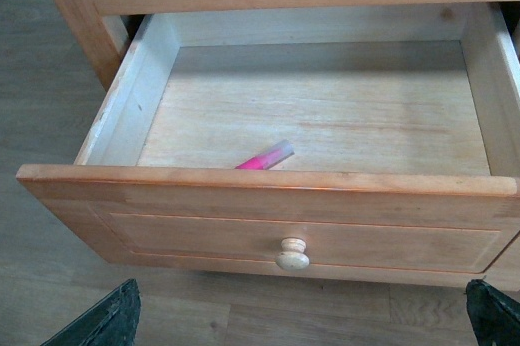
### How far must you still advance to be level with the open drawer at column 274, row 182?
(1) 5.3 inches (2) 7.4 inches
(1) 5.3 inches

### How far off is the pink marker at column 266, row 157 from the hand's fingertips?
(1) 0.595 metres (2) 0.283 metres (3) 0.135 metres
(2) 0.283 metres

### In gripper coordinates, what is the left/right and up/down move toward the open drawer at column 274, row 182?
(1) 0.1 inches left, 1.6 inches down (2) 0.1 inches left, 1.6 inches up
(1) 0.1 inches left, 1.6 inches down

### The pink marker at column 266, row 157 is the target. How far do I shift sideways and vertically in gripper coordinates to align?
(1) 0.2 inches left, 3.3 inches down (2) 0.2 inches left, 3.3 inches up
(1) 0.2 inches left, 3.3 inches down

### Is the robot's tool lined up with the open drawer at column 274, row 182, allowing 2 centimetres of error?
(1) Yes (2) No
(2) No

